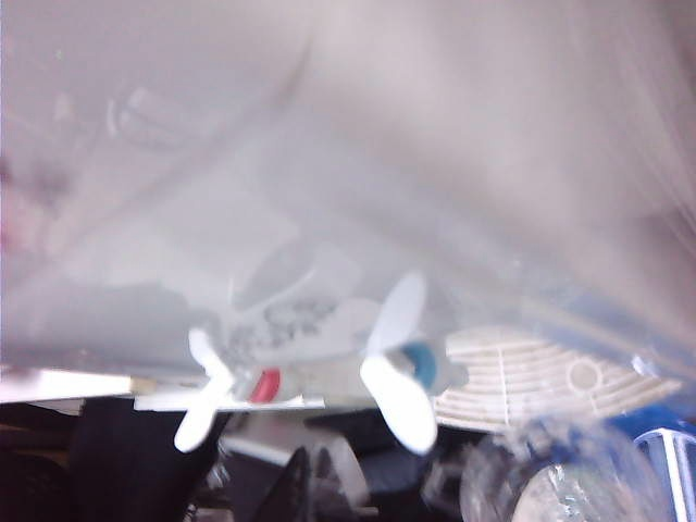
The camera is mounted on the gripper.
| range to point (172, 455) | 970 mm |
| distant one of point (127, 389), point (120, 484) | point (120, 484) |
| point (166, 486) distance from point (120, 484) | 119 mm |
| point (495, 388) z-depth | 389 mm |
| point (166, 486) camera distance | 970 mm |
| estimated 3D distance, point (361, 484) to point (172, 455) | 911 mm |
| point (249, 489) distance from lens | 195 mm |
